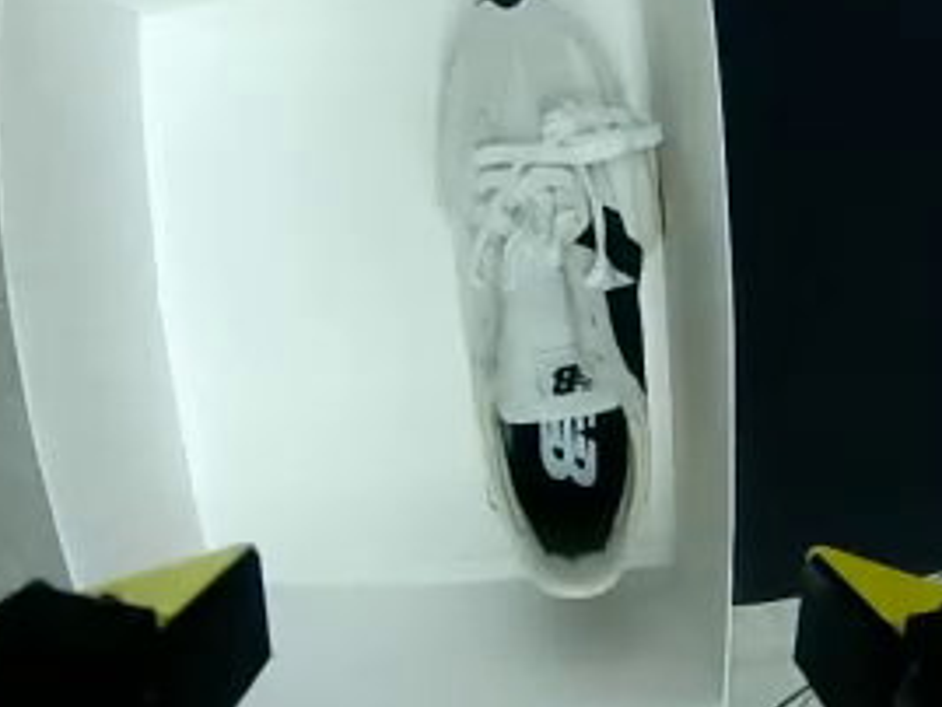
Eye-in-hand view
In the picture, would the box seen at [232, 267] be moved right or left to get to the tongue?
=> right
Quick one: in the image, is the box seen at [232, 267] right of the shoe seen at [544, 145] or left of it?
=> left
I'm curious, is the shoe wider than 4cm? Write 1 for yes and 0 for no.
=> 1
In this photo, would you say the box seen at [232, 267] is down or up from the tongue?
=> up
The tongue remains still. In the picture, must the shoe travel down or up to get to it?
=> down
